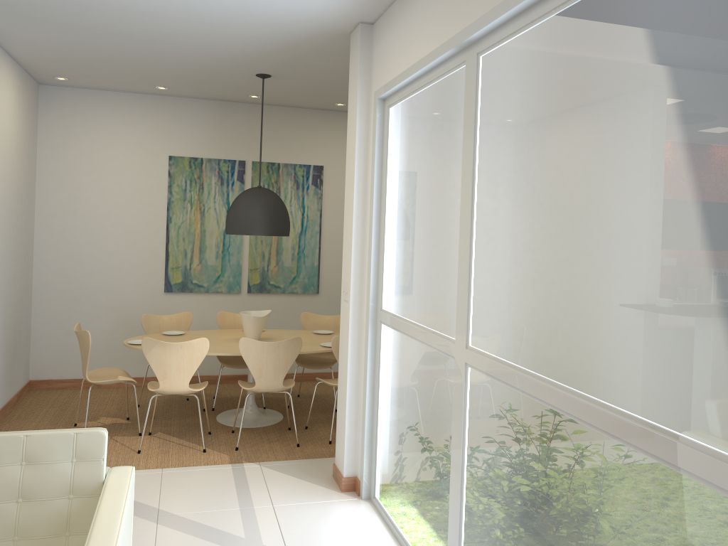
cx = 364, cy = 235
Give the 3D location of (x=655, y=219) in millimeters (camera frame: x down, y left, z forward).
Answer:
(-46, -806, 1742)

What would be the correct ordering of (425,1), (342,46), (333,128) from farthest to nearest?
1. (333,128)
2. (342,46)
3. (425,1)

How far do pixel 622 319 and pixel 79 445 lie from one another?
2.10 meters

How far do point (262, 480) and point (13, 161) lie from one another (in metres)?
3.66

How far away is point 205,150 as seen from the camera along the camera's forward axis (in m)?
7.03

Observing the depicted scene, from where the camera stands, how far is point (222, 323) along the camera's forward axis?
649 cm

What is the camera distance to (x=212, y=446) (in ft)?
16.7

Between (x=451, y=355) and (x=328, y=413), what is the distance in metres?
3.42

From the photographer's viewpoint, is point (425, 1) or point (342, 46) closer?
point (425, 1)

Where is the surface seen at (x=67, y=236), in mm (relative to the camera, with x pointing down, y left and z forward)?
(6, 3137, 6652)

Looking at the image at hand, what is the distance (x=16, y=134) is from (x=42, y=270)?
5.09 feet

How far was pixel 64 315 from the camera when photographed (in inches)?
262

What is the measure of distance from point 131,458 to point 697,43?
15.2ft

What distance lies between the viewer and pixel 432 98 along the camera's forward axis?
133 inches

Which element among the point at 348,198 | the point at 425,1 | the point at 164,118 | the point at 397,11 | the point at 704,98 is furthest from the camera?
the point at 164,118

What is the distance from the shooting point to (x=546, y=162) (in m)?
2.28

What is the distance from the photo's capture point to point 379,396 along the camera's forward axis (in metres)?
4.09

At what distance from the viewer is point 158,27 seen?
455 cm

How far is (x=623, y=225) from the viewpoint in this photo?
1.87 m

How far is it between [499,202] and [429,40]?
1.12 meters

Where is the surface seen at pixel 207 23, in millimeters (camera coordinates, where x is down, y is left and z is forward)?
(-1493, 1104, 4432)

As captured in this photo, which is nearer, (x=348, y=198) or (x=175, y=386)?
(x=348, y=198)

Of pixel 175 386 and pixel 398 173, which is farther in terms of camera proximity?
pixel 175 386
